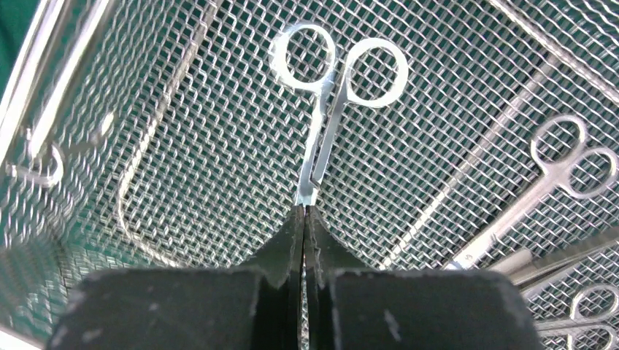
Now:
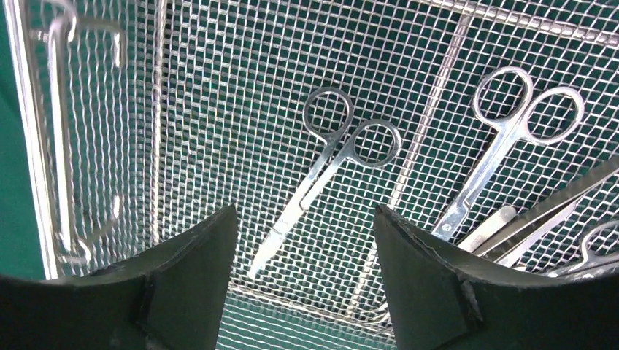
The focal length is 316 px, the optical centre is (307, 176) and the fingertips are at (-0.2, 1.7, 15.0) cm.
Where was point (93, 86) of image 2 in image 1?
out of view
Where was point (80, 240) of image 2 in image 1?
[55, 147]
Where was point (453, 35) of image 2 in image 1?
[540, 71]
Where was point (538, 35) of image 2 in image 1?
[603, 98]
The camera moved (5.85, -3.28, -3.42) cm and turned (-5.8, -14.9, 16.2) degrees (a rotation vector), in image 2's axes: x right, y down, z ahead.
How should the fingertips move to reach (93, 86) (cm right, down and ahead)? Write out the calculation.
Same point in image 1: out of view, so can't triangulate
Estimated depth ≈ 14.3 cm
Right of the camera = (x - centre x) · depth / focal length = (93 - 307) · 14.3 / 316 = -9.7 cm
Down from the camera = (y - centre y) · depth / focal length = (86 - 176) · 14.3 / 316 = -4.1 cm
From the fingertips = (right, down, depth) - fingertips = (-9.7, -4.1, 14.3) - (-0.2, 1.7, 15.0) = (-9.5, -5.8, -0.7) cm
Is that point where the fingertips would close? no
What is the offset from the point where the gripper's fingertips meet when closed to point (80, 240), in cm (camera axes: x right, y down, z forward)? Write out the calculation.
Same point in image 1: (55, 147)
Lens distortion: small
Corrected for the turn = (55, 147) rotated by (5.8, 14.9, -16.2) degrees = (165, 172)
Parallax in x = 165 - 80 = 85 px
Pixels from centre = 165 - 307 = -142 px
Depth = (focal length · move right - pixels from centre · move ahead) / parallax = (316 · 5.85 - (-142) · (-3.42)) / 85 = (1848.6 - 485.64) / 85 = 1362.96 / 85 = 16.0 cm
Right of the camera = (x - centre x) · depth / focal length = (80 - 307) · 16.0 / 316 = -11.5 cm
Down from the camera = (y - centre y) · depth / focal length = (240 - 176) · 16.0 / 316 = 3.2 cm
From the fingertips = (right, down, depth) - fingertips = (-11.5, 3.2, 16.0) - (-0.2, 1.7, 15.0) = (-11.3, 1.5, 1.0) cm
Is that point where the fingertips would close? no
